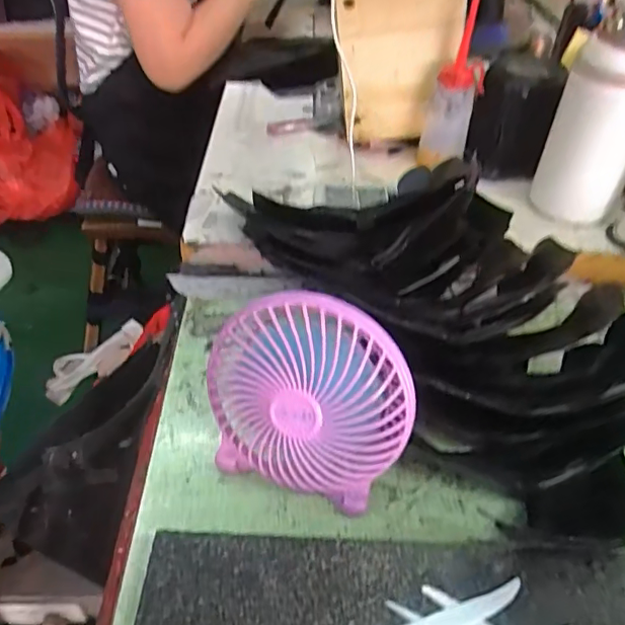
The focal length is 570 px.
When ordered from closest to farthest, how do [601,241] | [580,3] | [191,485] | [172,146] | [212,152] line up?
[191,485] → [601,241] → [212,152] → [580,3] → [172,146]

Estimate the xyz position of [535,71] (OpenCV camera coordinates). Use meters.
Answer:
(0.237, -0.257, 0.602)

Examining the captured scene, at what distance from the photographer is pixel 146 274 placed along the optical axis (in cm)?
155.3

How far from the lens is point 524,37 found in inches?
24.98

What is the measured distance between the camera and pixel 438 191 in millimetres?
457

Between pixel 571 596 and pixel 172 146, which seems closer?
pixel 571 596

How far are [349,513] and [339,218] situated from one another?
9.17 inches

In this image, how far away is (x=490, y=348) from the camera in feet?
1.442

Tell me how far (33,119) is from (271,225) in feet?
5.349

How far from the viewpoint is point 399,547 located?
33.6 cm

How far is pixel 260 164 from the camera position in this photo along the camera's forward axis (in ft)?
2.227

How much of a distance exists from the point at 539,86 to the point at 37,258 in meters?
1.477

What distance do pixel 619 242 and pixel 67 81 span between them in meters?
1.027

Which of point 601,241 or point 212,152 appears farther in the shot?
point 212,152

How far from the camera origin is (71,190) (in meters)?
1.613

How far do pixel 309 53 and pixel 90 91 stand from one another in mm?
375

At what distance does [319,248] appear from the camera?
1.563 feet

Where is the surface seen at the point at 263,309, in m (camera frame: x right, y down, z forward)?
(-0.030, -0.002, 0.341)

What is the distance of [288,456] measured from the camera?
14.17 inches

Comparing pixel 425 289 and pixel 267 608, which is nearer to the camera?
pixel 267 608

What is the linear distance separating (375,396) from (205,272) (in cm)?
27.0

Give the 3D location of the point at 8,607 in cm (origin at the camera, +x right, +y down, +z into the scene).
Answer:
(-42.6, 41.2, 79.2)

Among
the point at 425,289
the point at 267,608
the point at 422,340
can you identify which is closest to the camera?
the point at 267,608
